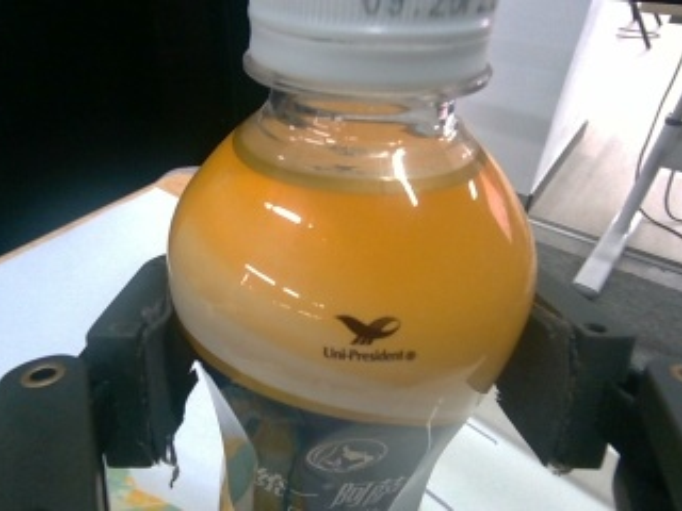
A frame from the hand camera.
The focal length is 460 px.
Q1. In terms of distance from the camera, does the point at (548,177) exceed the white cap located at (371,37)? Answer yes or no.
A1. Yes

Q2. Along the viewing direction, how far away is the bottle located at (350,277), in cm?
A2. 6.1 centimeters

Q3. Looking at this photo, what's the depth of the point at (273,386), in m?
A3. 0.065 meters

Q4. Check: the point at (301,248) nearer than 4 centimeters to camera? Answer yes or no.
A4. No

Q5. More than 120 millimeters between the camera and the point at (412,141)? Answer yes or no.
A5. No

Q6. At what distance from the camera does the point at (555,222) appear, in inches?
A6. 63.6 inches

